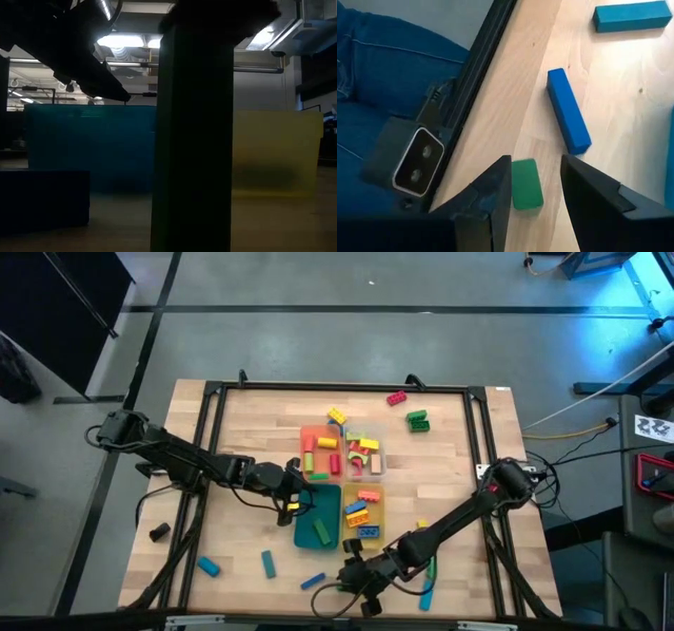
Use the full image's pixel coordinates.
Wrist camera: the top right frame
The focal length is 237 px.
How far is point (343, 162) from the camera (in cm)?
34.4
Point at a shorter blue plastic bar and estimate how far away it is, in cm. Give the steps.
Position in the image: (631, 17)
Edges: (593, 20), (671, 13)
Size in pixels = sqrt((671 - 593)^2 + (20 - 13)^2) = 78 px
Physical size ≈ 7.4 cm
Depth = focal length * physical size / size in pixels = 237 * 7.4 / 78 = 22.5 cm
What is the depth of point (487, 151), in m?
0.20
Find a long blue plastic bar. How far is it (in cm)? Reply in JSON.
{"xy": [568, 109], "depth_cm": 18.3}
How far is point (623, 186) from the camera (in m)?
0.07
